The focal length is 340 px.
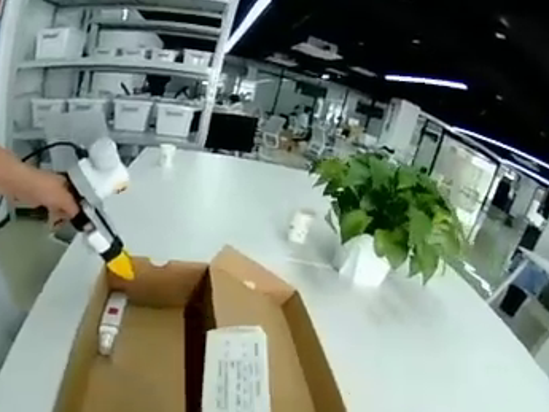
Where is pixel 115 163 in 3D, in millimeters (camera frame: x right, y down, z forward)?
(-207, -67, 413)

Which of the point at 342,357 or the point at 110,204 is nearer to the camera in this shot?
the point at 342,357

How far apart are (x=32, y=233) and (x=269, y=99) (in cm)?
546.5

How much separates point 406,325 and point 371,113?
6.724 m

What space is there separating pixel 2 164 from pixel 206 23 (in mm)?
3331

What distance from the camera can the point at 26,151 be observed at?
2.100 m

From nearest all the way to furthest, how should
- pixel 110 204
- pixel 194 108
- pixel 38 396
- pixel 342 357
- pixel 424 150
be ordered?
pixel 38 396
pixel 342 357
pixel 110 204
pixel 194 108
pixel 424 150

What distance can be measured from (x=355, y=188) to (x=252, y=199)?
1.630 feet

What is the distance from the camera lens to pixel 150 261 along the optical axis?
0.465 m

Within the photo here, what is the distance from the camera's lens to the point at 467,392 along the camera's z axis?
1.584 ft

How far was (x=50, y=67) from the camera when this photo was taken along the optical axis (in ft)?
6.447

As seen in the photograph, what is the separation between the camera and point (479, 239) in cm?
487.2

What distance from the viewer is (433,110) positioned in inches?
248.13

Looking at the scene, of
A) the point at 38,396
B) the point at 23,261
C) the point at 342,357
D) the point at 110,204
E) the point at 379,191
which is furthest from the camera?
the point at 23,261

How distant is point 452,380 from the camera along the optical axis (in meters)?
0.506

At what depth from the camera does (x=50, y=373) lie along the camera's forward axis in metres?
0.308

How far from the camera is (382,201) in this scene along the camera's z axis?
26.61 inches

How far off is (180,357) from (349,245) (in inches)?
19.06

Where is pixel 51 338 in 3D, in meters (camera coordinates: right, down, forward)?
(-0.309, 0.167, 0.364)

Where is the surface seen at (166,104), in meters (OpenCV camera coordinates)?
(-0.727, -0.756, 2.232)

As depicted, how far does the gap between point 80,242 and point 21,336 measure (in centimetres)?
30.0

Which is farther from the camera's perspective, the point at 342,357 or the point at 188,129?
the point at 188,129

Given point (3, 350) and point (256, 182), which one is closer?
point (3, 350)
